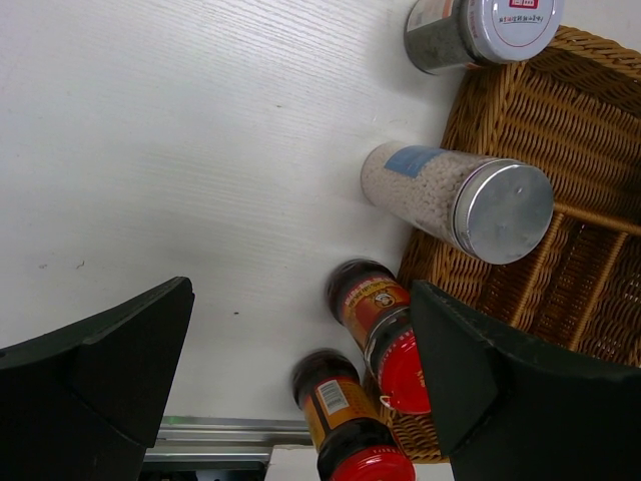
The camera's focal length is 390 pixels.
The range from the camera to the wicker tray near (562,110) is 366 millimeters.
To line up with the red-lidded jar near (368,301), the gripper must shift right.
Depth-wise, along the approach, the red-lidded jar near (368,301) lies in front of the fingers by 76 millimeters.
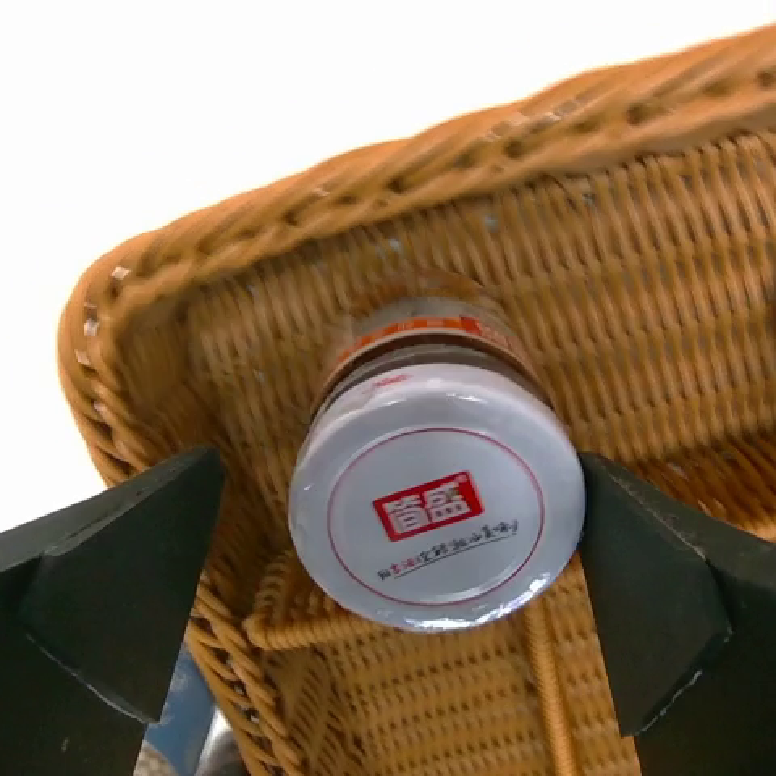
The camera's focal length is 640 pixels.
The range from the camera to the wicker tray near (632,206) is 201 millimeters.
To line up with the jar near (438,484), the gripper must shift right.
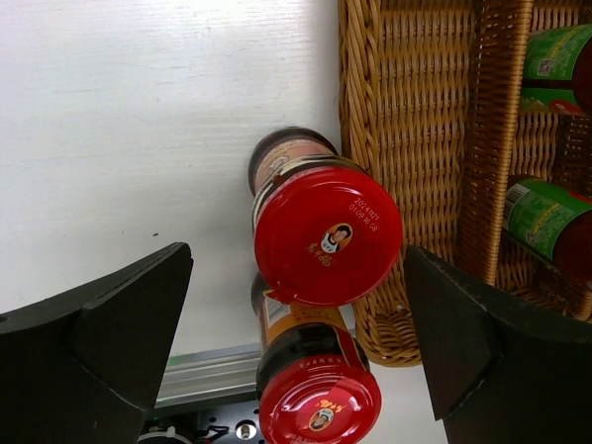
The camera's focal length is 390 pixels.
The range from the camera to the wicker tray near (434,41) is 273 millimeters.
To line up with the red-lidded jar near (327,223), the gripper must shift right.
